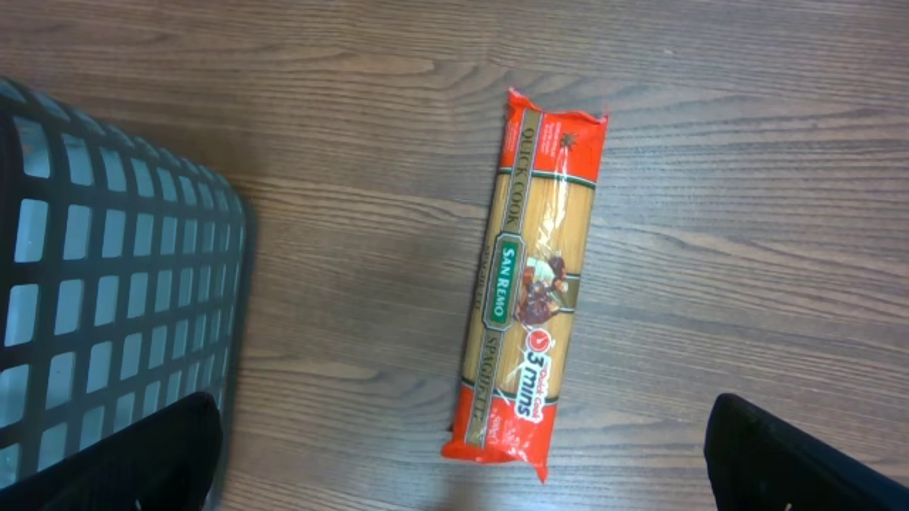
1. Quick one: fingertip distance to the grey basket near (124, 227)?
24.0 centimeters
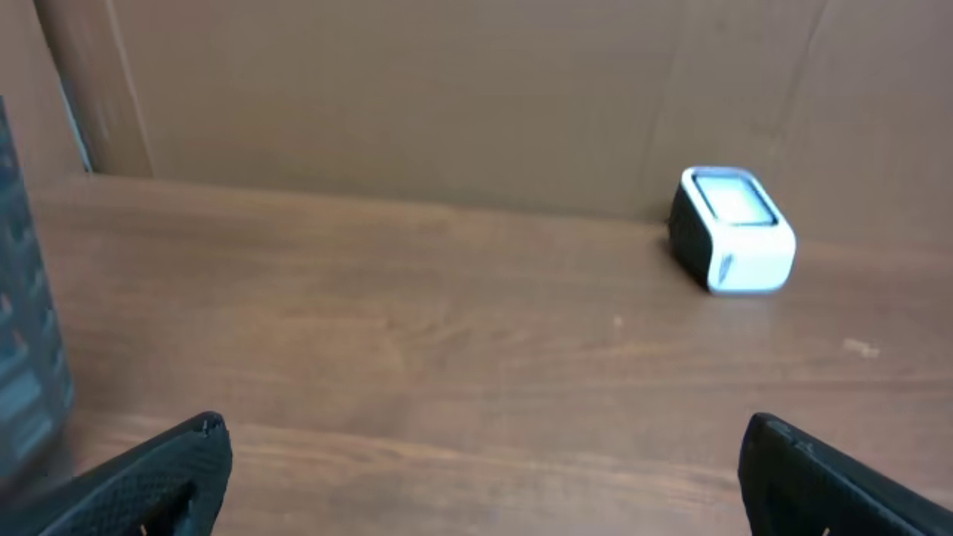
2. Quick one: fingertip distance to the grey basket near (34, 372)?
24.5 centimeters
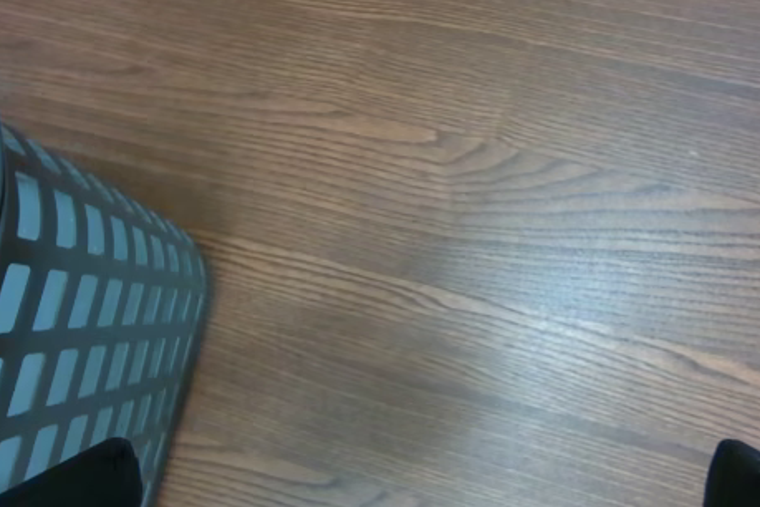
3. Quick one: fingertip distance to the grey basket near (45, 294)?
19.7 centimeters
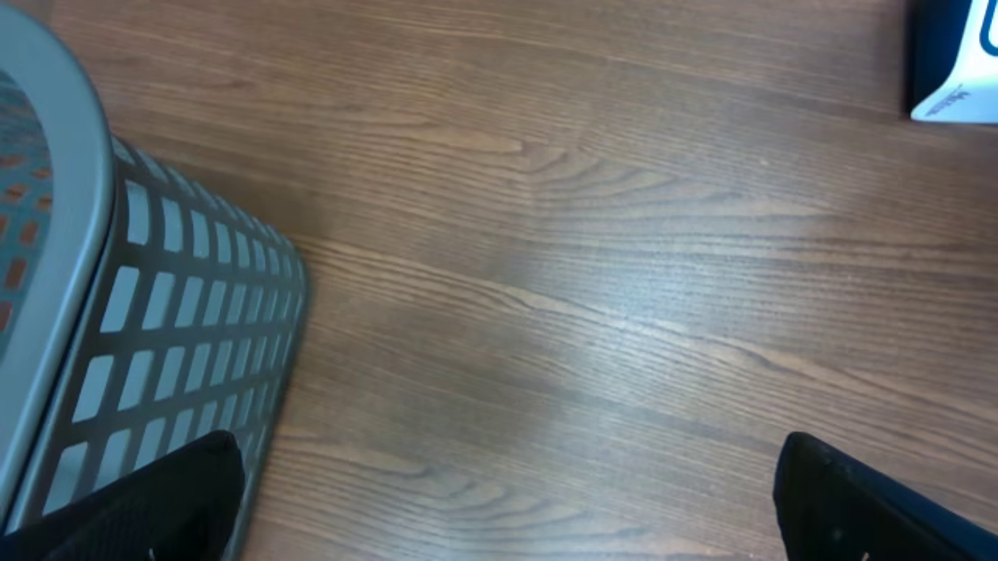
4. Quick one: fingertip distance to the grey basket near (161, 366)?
21.2 centimeters
